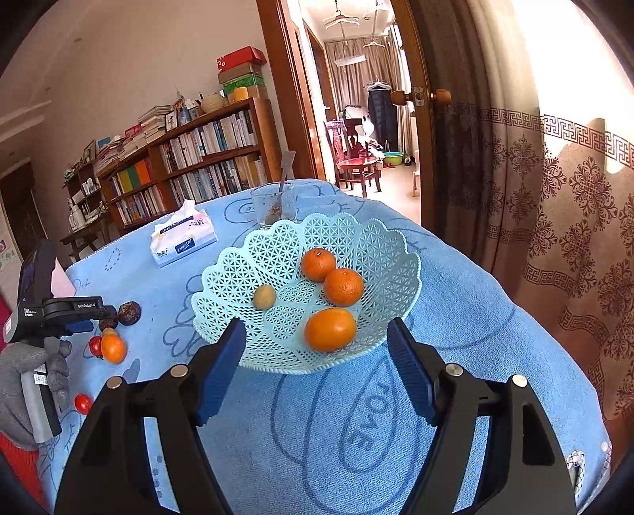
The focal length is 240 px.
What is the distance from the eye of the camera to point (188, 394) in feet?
0.214

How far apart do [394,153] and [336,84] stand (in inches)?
75.34

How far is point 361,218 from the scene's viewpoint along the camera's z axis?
1.231 feet

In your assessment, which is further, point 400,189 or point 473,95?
point 400,189

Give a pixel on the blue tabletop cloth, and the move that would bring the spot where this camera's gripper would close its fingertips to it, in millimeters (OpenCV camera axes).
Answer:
(456, 301), offset (129, 2, 65)

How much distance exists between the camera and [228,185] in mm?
1365

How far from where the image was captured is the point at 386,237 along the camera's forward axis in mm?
253

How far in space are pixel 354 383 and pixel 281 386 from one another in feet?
0.196

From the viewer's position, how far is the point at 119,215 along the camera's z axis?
5.403 ft

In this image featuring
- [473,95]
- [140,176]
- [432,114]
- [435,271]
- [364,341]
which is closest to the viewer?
[364,341]

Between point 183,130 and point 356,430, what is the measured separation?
159.1 centimetres

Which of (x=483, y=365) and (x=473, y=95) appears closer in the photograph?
(x=483, y=365)

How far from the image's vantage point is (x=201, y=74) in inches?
40.25

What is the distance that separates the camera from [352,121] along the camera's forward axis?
2.704m

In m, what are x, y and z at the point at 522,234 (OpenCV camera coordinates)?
(0.712, -0.086, 0.604)

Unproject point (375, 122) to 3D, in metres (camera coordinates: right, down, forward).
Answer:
(1.144, -2.552, 3.920)

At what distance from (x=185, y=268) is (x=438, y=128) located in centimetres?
100.3

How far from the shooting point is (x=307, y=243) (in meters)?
0.309
